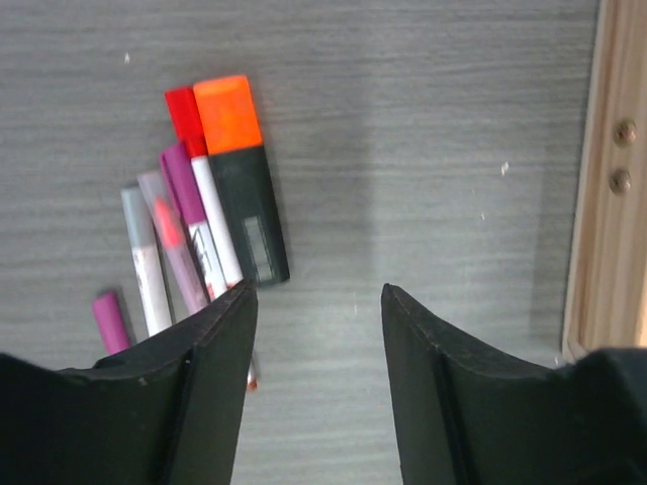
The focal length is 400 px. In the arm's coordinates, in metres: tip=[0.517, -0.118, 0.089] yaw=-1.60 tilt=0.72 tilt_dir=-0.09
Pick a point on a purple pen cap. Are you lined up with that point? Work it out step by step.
Purple pen cap: at (174, 157)
Where the gripper would land if lowered straight down: (312, 253)
Offset right in the picture ≈ -0.068 m
Offset up in the picture ≈ 0.050 m
Picture right, in the arm's axes = (cos(yaw), sin(yaw)) = (cos(-1.60), sin(-1.60)) = (-0.029, -1.000)
Picture up, in the arm's axes = (-sin(yaw), cos(yaw)) = (1.000, -0.029)
Move = offset right × picture right + offset up × picture up = -0.068 × (-0.029, -1.000) + 0.050 × (1.000, -0.029) = (0.052, 0.067) m
Target = tip + move = (0.517, -0.118) + (0.052, 0.067) = (0.569, -0.051) m
Length of the move = √(0.052² + 0.067²) = 0.085 m
Lined up (within 0.02 m)? 0.085 ≥ 0.02, so no
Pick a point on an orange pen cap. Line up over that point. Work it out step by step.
Orange pen cap: at (223, 98)
Where the gripper would land if lowered straight down: (312, 253)
Offset right in the picture ≈ -0.042 m
Offset up in the picture ≈ 0.078 m
Picture right, in the arm's axes = (cos(yaw), sin(yaw)) = (cos(-1.60), sin(-1.60)) = (-0.029, -1.000)
Picture up, in the arm's axes = (-sin(yaw), cos(yaw)) = (1.000, -0.029)
Move = offset right × picture right + offset up × picture up = -0.042 × (-0.029, -1.000) + 0.078 × (1.000, -0.029) = (0.079, 0.040) m
Target = tip + move = (0.517, -0.118) + (0.079, 0.040) = (0.596, -0.078) m
Length of the move = √(0.079² + 0.040²) = 0.089 m
Already lined up (within 0.02 m)? 0.089 ≥ 0.02, so no
